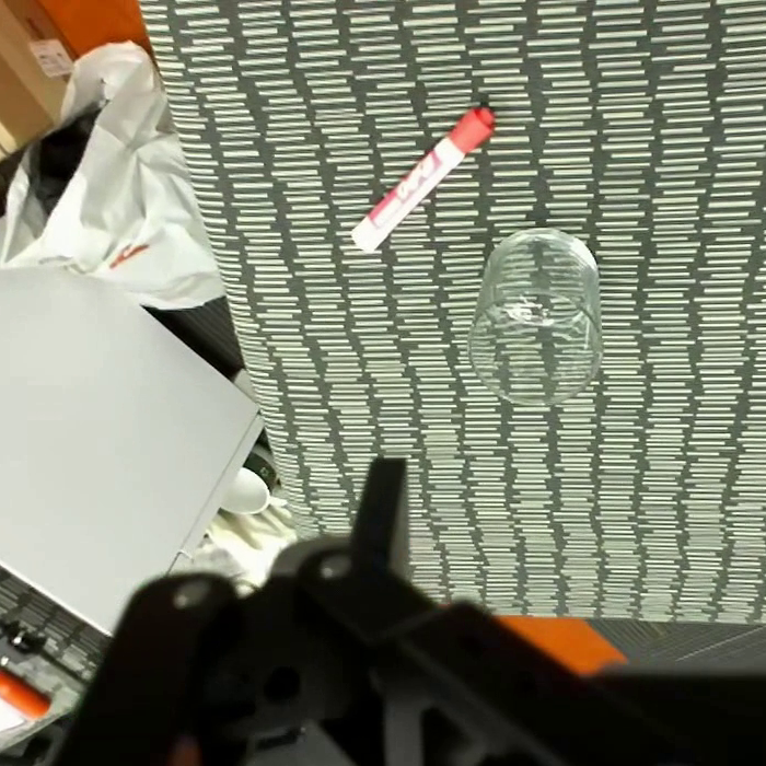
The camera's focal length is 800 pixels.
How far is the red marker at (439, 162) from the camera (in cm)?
50.8
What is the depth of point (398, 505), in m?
0.137
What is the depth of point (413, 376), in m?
0.601
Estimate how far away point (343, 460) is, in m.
0.654
